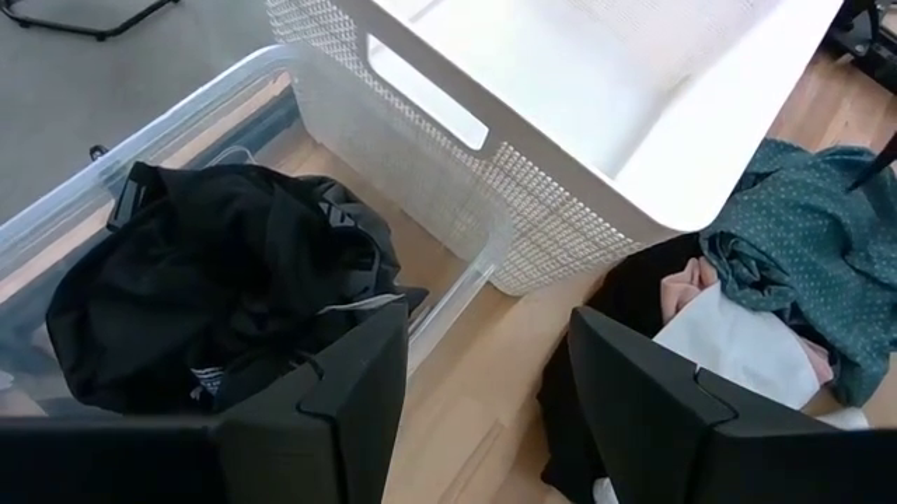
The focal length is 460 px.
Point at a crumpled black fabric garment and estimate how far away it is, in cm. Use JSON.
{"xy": [210, 301], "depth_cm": 21.0}
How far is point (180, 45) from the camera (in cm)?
137.8
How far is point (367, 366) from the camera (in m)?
0.073
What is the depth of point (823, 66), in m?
0.603
